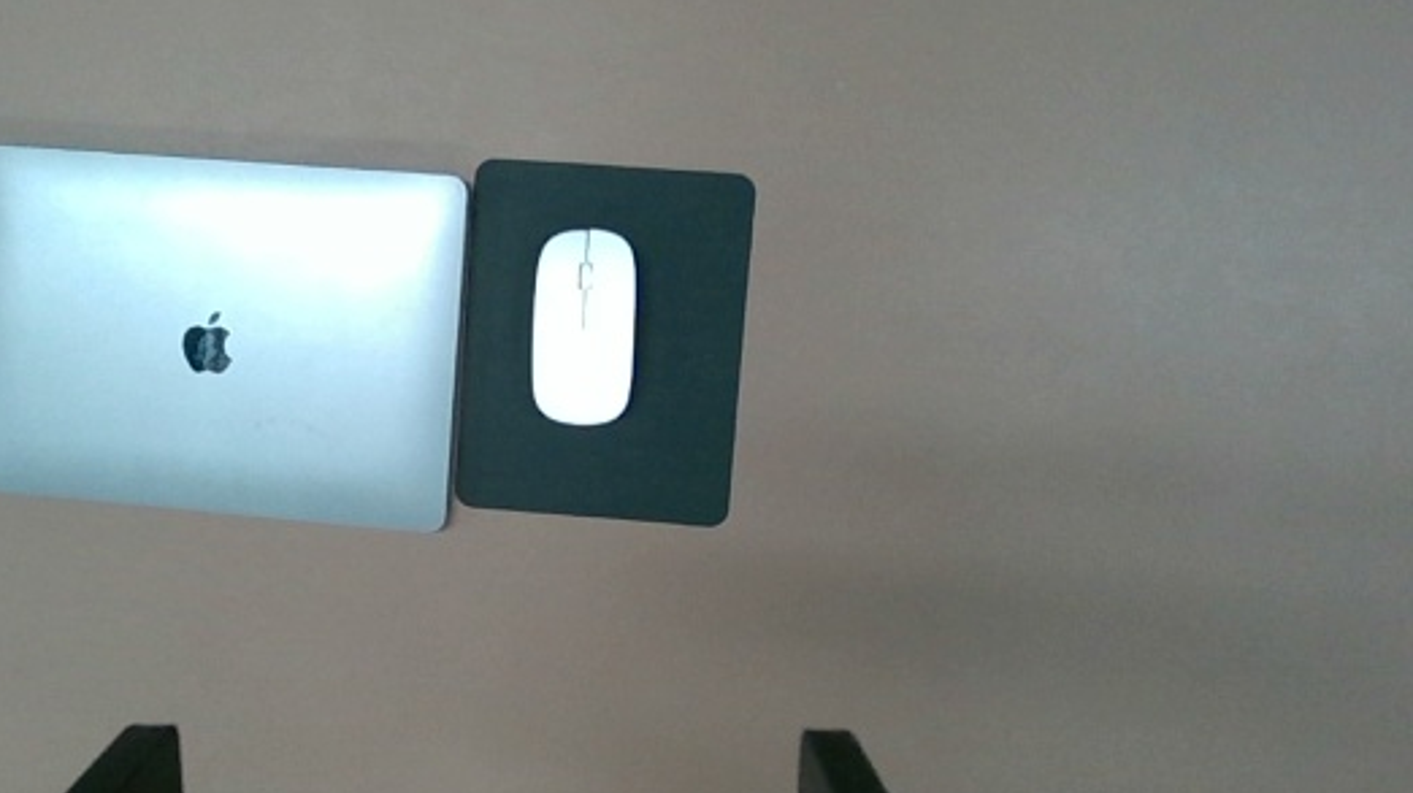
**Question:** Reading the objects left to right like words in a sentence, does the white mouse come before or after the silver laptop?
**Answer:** after

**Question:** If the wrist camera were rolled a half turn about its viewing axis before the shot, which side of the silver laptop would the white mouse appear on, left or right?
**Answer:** left

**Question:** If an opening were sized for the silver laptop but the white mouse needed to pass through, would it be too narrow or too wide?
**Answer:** too wide

